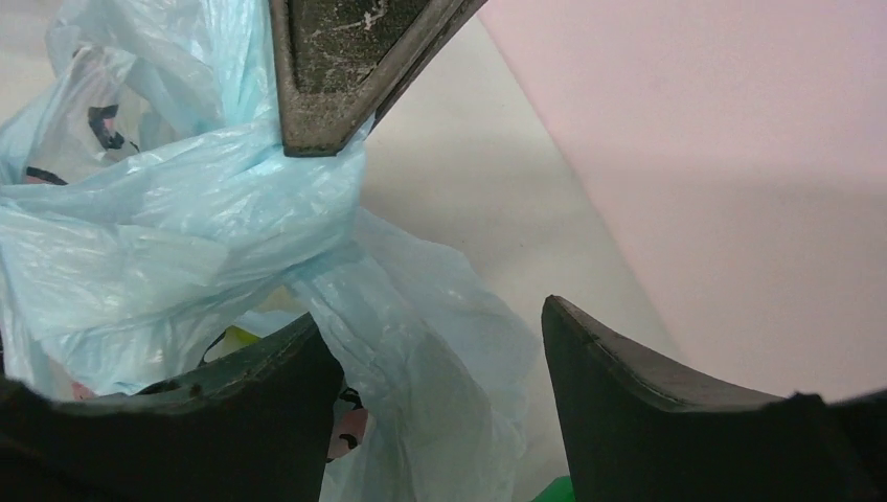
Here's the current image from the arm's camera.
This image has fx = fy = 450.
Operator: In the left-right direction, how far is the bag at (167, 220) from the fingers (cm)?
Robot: 5.9 cm to the left
